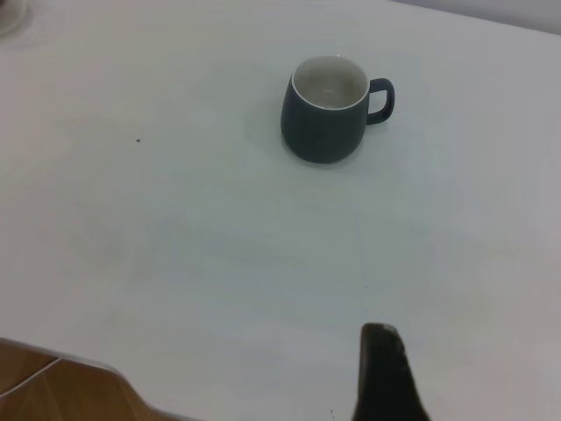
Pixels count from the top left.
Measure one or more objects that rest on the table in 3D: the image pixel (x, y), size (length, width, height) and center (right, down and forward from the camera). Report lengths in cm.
dark gray mug: [325, 117]; [12.6, 9.0, 7.9]; [5.9, -11.7, 56.8] cm

